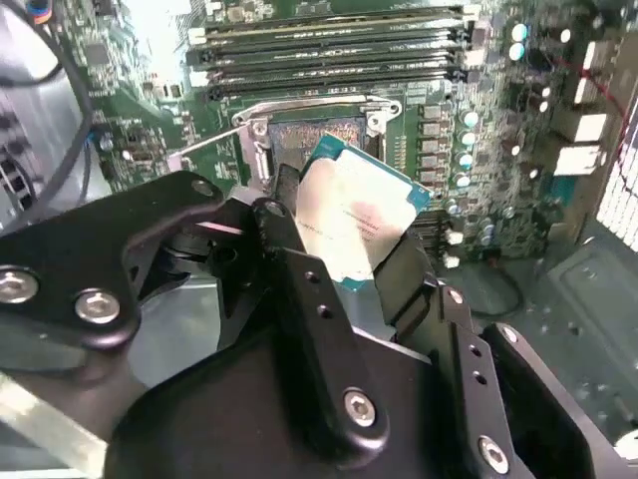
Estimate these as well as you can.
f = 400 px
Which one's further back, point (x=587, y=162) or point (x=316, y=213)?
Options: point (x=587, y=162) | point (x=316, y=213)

point (x=587, y=162)

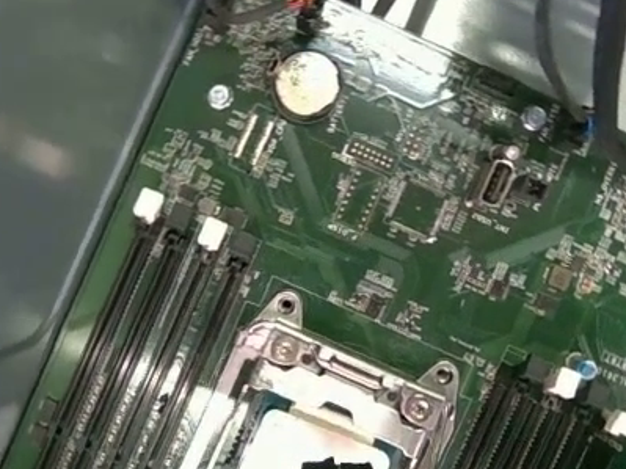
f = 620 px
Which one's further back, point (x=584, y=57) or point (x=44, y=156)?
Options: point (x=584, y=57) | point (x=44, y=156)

point (x=584, y=57)

